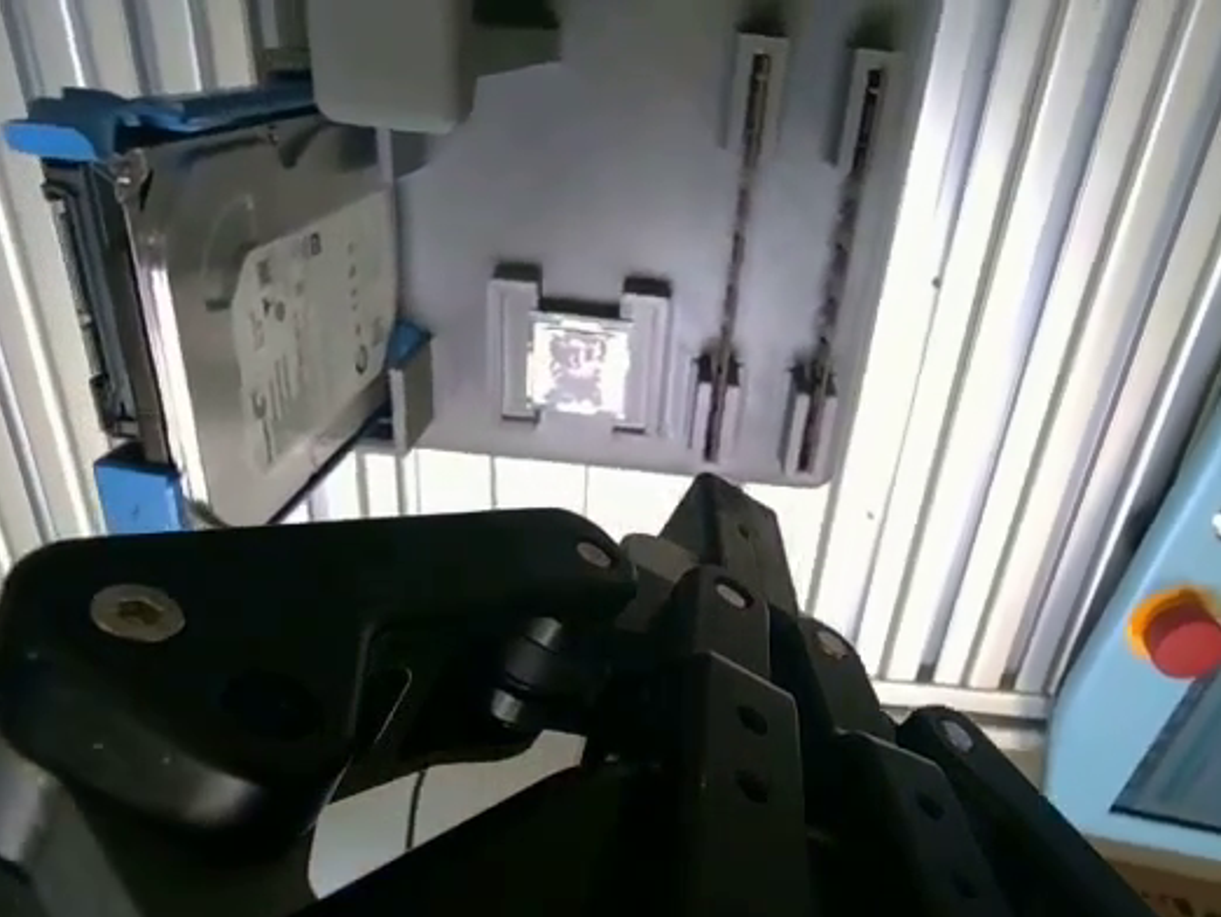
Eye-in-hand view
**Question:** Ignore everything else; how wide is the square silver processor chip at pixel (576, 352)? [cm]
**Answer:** 3.8 cm

